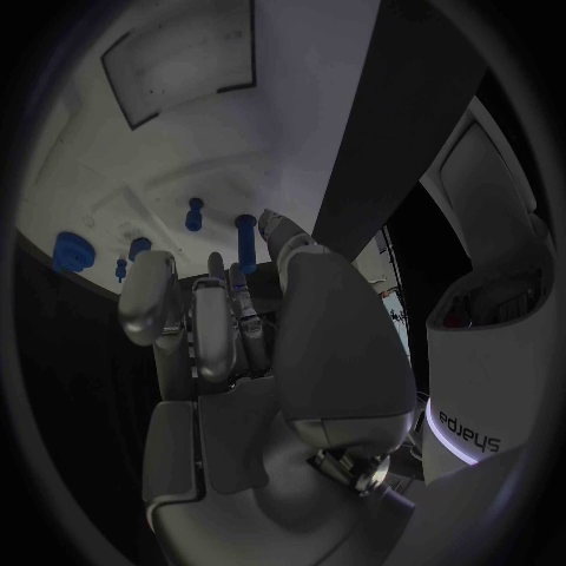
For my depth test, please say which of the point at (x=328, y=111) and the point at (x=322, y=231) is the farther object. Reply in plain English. Of the point at (x=328, y=111) and the point at (x=322, y=231), the one sitting further away is the point at (x=322, y=231).
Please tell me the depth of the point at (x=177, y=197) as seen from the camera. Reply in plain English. The distance from the camera to the point at (x=177, y=197) is 10.6 centimetres.
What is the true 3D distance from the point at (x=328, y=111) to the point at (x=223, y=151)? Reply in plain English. The 3D distance between the point at (x=328, y=111) and the point at (x=223, y=151) comes to 7.4 centimetres.
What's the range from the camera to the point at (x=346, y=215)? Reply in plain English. The estimated depth of the point at (x=346, y=215) from the camera is 18.4 centimetres.
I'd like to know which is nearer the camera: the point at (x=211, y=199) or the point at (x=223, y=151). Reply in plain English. Of the point at (x=211, y=199) and the point at (x=223, y=151), nearest the camera position is the point at (x=223, y=151).
